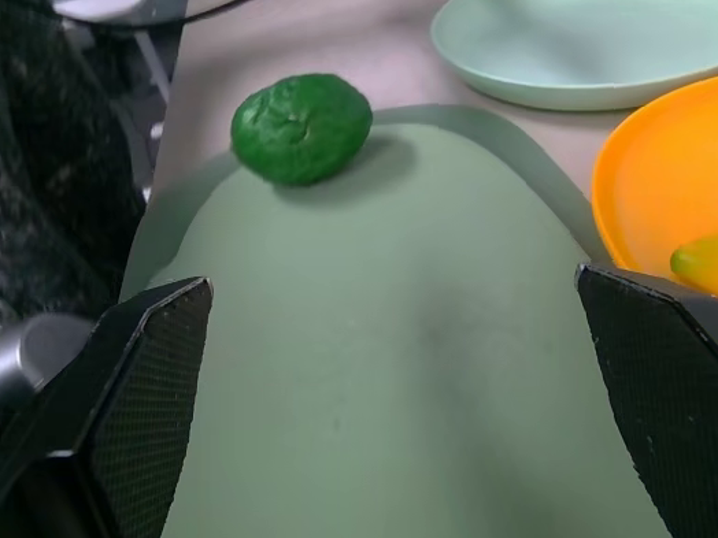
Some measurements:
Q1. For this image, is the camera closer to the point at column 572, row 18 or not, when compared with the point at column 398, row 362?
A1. Nope.

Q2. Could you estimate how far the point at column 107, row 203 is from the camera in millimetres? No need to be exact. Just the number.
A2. 659

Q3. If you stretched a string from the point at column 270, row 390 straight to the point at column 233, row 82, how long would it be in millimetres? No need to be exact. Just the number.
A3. 284

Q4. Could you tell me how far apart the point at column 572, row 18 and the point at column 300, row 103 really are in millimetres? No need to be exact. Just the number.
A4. 227

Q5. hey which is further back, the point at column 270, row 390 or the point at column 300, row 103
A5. point at column 300, row 103

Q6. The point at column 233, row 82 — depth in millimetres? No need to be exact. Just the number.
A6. 404

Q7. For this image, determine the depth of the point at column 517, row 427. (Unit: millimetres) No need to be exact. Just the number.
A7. 172

